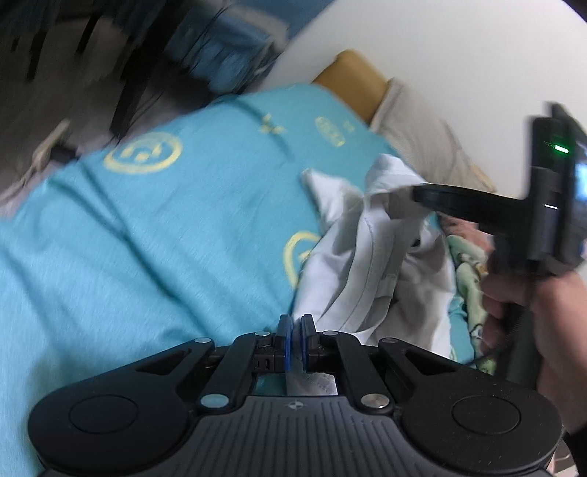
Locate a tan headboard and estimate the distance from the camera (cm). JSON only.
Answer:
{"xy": [352, 77], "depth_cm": 81.0}

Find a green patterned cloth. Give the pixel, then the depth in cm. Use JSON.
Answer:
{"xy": [470, 279], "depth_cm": 62.1}

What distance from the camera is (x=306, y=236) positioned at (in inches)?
10.48

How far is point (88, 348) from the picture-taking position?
0.102 metres

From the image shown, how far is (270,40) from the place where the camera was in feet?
2.072

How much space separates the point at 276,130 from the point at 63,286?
32.3 centimetres

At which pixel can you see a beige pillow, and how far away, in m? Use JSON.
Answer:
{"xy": [422, 147], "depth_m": 0.822}

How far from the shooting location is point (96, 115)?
585mm

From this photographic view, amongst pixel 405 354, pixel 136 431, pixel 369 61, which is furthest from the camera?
pixel 369 61

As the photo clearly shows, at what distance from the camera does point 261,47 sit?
623mm

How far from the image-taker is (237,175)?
253mm

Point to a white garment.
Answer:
[367,257]

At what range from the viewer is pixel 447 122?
930mm

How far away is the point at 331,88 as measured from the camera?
846 millimetres

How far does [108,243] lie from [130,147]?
125mm

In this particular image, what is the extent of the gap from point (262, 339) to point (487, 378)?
8.4 centimetres

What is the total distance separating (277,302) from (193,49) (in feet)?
2.733

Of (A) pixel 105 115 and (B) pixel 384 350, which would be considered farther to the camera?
(A) pixel 105 115

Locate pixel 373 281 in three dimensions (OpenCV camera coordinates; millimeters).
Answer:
(56, 19, 194)

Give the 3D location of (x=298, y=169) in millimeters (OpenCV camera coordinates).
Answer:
(3, -106, 327)

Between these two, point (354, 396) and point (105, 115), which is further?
point (105, 115)
